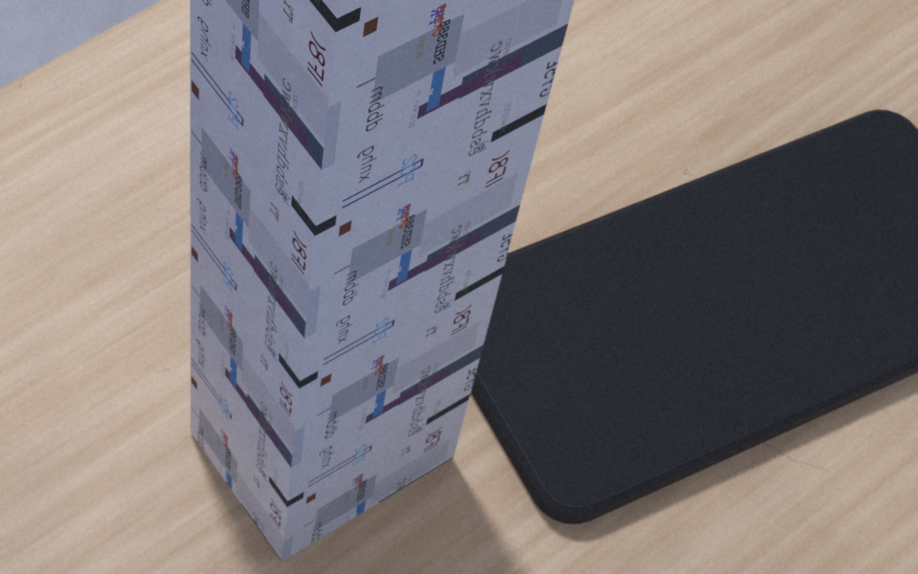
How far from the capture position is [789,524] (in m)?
0.472

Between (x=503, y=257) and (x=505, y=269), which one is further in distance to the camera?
(x=505, y=269)

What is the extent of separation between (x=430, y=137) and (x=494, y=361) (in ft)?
0.508

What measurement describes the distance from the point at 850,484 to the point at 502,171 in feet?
0.547

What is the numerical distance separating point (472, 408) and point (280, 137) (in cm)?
16.9

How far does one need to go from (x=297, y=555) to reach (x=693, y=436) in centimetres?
10.0

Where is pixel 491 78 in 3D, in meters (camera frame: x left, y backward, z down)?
(-0.005, -0.325, -0.035)

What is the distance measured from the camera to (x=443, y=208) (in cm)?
35.4

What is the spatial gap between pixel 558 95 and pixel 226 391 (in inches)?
6.02

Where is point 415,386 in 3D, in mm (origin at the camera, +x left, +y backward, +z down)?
(9, -416, 21)

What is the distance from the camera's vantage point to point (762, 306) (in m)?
0.494

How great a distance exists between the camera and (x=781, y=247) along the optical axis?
504 mm

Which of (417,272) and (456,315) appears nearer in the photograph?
(417,272)

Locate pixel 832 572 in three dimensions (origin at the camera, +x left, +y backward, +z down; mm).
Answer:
(-90, -467, 69)

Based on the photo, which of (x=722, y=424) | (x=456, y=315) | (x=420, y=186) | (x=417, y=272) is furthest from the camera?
(x=722, y=424)

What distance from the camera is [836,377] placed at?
0.486 metres

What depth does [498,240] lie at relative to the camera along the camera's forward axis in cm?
38.2

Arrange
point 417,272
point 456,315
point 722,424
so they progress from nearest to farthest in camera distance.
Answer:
1. point 417,272
2. point 456,315
3. point 722,424

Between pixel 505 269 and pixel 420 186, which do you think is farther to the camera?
pixel 505 269

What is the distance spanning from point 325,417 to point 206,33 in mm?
100

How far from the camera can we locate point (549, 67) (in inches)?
13.22

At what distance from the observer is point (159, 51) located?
0.523m

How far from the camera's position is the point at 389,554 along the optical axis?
456 millimetres
